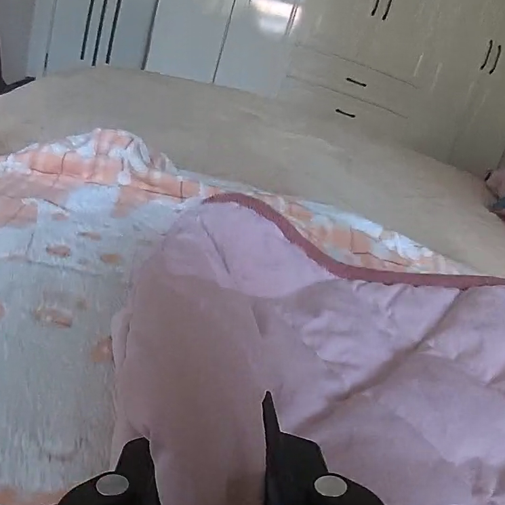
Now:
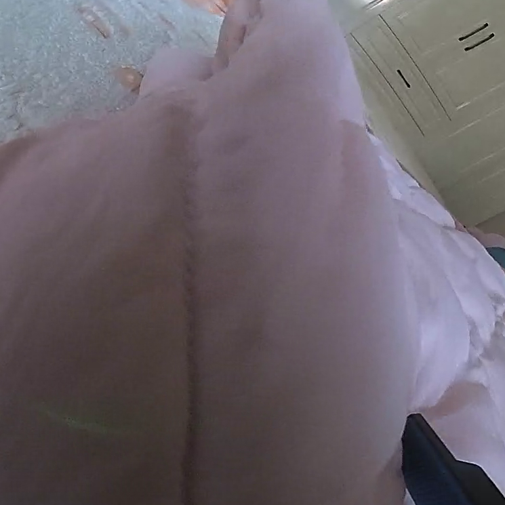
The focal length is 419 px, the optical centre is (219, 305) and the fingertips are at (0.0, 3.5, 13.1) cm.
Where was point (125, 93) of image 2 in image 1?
[108, 369]
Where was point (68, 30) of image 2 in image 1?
[39, 344]
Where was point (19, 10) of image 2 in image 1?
out of view
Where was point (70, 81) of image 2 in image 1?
[64, 391]
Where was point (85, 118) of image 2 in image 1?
[87, 417]
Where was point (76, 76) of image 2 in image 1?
[66, 382]
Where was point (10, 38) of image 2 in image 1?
[4, 385]
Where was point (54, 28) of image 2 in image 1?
[28, 351]
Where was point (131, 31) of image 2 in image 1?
[86, 299]
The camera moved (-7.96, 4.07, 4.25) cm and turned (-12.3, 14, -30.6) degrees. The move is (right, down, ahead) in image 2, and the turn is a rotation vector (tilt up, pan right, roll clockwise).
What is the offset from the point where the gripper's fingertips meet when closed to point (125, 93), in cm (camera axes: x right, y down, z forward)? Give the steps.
Match in image 1: (108, 369)
Lens distortion: large, but it mostly cancels out here
Corrected for the turn = (108, 369) rotated by (12.3, -14, 30.6) degrees = (-3, 182)
Disparity in x = -3 - 125 = -128 px
Pixels from centre = -3 - 219 = -222 px
Depth = (focal length × move right - pixels from centre × move ahead) / disparity = (419 × (-7.96) - (-222) × 4.25) / (-128) = (-3335.24 - (-943.5)) / (-128) = -2391.74 / (-128) = 18.7 cm
Right of the camera ≈ -4.7 cm
Down from the camera ≈ -10.6 cm
Offset = (right, down, depth) - fingertips = (-4.7, -10.6, 18.7) - (0.0, 3.5, 13.1) = (-4.7, -14.1, 5.6) cm
Is that point where the fingertips would close? no
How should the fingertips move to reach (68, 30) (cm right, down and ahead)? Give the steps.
Match in image 1: (39, 344)
Lens distortion: too large to triangulate
Estimated depth ≈ 17.3 cm
Right of the camera ≈ -7.8 cm
Down from the camera ≈ -14.4 cm
Offset = (right, down, depth) - fingertips = (-7.8, -14.4, 17.3) - (0.0, 3.5, 13.1) = (-7.8, -17.9, 4.2) cm
Is that point where the fingertips would close? no
